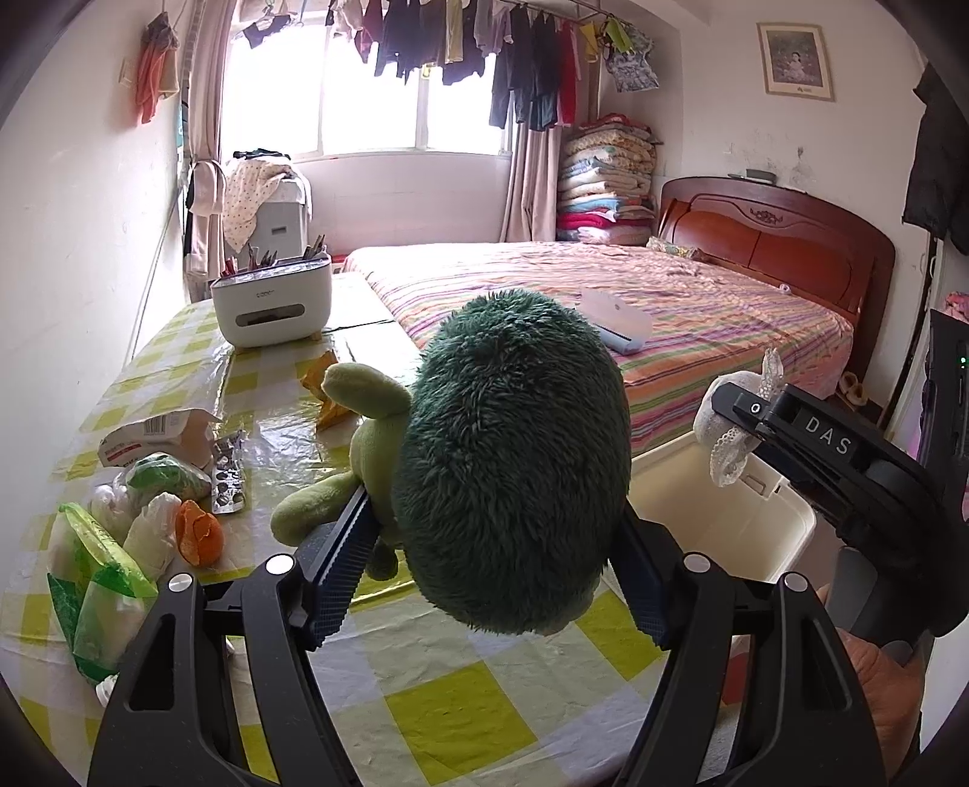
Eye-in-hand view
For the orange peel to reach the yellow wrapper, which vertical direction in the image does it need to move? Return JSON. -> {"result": "up"}
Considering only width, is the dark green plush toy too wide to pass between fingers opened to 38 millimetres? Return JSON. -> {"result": true}
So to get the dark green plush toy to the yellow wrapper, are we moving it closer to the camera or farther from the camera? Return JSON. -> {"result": "farther"}
